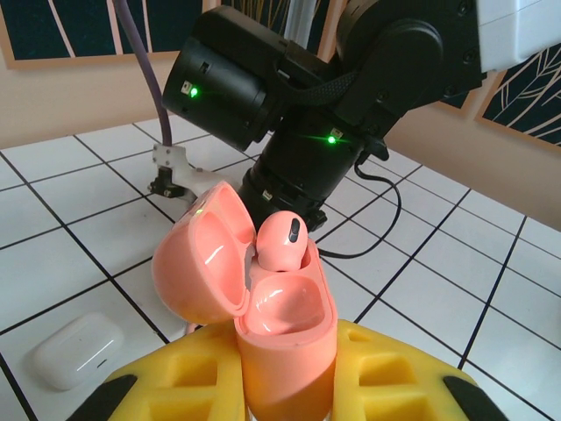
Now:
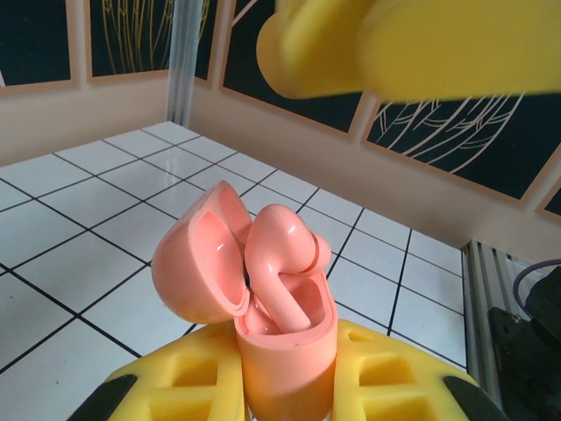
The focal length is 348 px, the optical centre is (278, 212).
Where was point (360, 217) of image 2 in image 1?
[465, 197]
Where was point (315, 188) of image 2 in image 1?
[417, 164]
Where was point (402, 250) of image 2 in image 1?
[512, 234]
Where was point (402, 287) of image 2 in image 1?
[508, 269]
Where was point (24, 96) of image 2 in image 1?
[163, 60]
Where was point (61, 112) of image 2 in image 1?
hidden
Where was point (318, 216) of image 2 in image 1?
[418, 190]
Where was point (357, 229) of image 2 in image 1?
[461, 208]
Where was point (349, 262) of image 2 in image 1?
[448, 236]
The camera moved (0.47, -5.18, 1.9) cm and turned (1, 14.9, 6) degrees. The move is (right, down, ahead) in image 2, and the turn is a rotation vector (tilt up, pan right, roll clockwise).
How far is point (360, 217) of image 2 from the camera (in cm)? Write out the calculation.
In image 1: (465, 197)
Lens distortion: small
Corrected for the turn = (465, 197) rotated by (-1, -14.9, -6) degrees = (359, 191)
Shift in y = 191 − 217 = -26 px
Pixels from centre = 191 − 212 = -21 px
Depth = (focal length × move down − pixels from centre × move ahead) ÷ shift = (348 × (-5.18) − (-21) × 1.9) ÷ (-26) = (-1802.64 − (-39.9)) ÷ (-26) = -1762.74 ÷ (-26) = 67.8 cm
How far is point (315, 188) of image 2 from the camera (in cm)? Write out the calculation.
In image 1: (417, 164)
Lens distortion: small
Corrected for the turn = (417, 164) rotated by (-1, -14.9, -6) degrees = (315, 164)
Shift in y = 164 − 188 = -24 px
Pixels from centre = 164 − 212 = -48 px
Depth = (focal length × move down − pixels from centre × move ahead) ÷ shift = (348 × (-5.18) − (-48) × 1.9) ÷ (-24) = (-1802.64 − (-91.2)) ÷ (-24) = -1711.44 ÷ (-24) = 71.3 cm
